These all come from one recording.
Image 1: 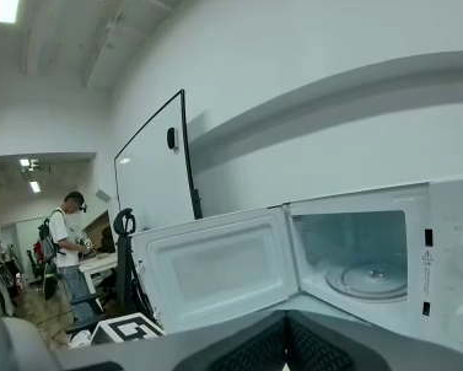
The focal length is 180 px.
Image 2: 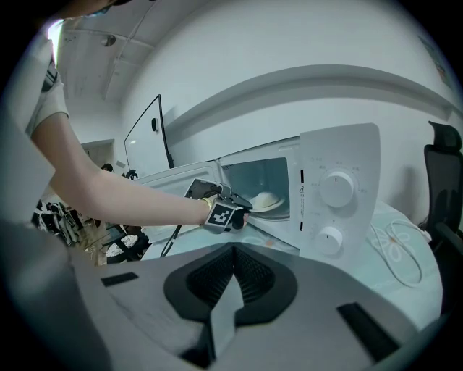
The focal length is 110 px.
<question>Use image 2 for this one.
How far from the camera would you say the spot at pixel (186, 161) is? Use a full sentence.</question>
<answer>The distance from the camera to the spot at pixel (186, 161) is 115.6 centimetres.</answer>
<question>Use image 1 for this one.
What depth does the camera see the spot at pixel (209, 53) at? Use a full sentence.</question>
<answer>The spot at pixel (209, 53) is at a depth of 118.1 centimetres.</answer>
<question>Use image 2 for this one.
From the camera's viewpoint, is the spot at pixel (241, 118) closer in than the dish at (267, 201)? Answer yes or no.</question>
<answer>No.</answer>
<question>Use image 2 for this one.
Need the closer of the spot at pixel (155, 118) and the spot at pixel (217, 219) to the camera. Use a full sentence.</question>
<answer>Comparing how far the spot at pixel (155, 118) and the spot at pixel (217, 219) are from the camera, the nearer is the spot at pixel (217, 219).</answer>
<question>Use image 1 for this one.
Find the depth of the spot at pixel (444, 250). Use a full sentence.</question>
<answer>From the lens, the spot at pixel (444, 250) is about 9.7 centimetres away.</answer>
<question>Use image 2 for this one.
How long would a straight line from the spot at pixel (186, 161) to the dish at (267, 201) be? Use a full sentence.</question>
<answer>The direct distance between the spot at pixel (186, 161) and the dish at (267, 201) works out to 106.7 centimetres.</answer>
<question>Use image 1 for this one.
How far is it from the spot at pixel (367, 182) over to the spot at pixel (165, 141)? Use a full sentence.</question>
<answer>The direct distance between the spot at pixel (367, 182) and the spot at pixel (165, 141) works out to 111.4 centimetres.</answer>
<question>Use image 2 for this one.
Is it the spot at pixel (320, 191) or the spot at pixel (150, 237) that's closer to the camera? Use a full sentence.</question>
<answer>The nearer to the camera, of the spot at pixel (320, 191) and the spot at pixel (150, 237), is the spot at pixel (320, 191).</answer>
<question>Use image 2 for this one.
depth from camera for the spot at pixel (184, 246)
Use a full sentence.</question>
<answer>The distance between the lens and the spot at pixel (184, 246) is 32.4 centimetres.</answer>
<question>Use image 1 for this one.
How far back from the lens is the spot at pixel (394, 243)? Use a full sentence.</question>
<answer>Looking through the camera, the spot at pixel (394, 243) is about 37.0 centimetres away.</answer>
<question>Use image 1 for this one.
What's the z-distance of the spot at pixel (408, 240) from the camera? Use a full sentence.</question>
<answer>The distance between the lens and the spot at pixel (408, 240) is 16.0 centimetres.</answer>
